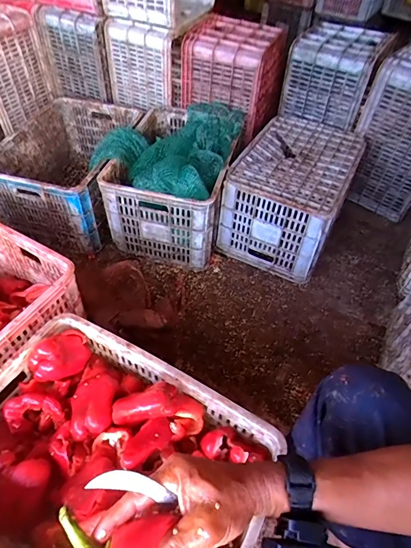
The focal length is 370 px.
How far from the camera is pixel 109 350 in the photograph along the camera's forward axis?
2.477 feet

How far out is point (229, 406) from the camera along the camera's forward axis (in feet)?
2.092

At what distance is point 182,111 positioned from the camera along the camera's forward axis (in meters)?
1.361

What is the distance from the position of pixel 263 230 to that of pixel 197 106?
590 millimetres

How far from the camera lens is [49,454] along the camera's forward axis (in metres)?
0.610

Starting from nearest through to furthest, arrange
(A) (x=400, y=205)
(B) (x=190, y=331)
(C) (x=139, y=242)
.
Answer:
1. (B) (x=190, y=331)
2. (C) (x=139, y=242)
3. (A) (x=400, y=205)

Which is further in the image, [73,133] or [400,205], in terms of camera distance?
[73,133]

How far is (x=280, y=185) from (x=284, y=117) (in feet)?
1.454

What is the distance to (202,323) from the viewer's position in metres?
1.088

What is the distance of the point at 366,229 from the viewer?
1395mm

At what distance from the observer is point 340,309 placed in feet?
3.800

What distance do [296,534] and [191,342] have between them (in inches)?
28.75

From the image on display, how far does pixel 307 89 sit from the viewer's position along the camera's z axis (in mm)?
1304

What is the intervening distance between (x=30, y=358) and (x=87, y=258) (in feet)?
1.918

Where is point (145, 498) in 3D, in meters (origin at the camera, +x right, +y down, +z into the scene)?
(-0.052, 0.193, 0.315)

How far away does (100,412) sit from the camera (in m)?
0.654

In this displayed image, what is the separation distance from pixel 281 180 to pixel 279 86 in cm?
48.2

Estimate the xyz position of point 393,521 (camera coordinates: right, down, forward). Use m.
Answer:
(0.177, 0.233, 0.344)

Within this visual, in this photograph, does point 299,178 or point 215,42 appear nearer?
point 299,178

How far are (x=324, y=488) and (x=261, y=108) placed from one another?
53.53 inches

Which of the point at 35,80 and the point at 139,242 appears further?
the point at 35,80

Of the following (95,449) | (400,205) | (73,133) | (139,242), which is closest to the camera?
(95,449)

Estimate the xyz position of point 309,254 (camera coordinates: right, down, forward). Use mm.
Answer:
(320, -60, 1120)
